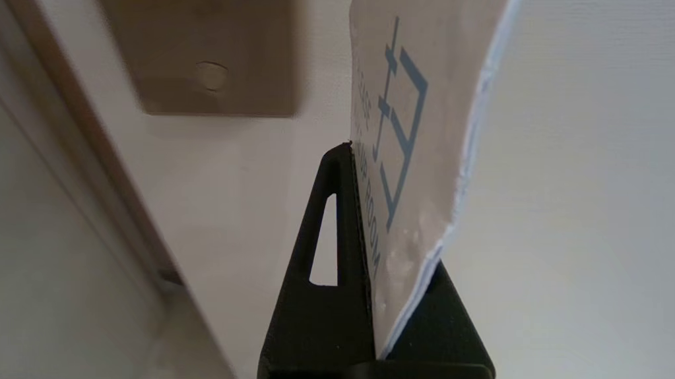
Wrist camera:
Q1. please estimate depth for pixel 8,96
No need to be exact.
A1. 44 centimeters

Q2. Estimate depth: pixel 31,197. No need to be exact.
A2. 51 centimeters

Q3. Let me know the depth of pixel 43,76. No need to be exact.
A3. 48 centimeters

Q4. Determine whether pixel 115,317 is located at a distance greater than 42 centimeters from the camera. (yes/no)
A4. Yes

